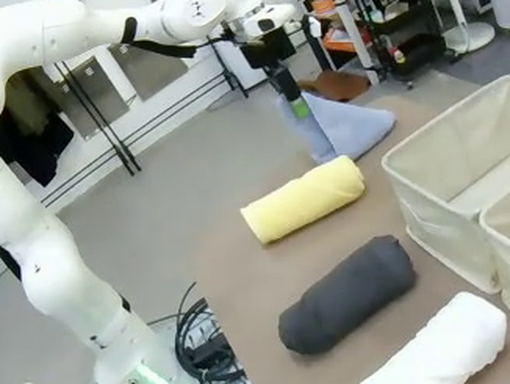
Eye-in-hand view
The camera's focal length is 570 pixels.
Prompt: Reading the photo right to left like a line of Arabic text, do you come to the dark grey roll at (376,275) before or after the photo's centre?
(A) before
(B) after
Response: A

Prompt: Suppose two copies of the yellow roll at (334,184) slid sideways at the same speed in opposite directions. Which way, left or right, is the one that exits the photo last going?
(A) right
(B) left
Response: B

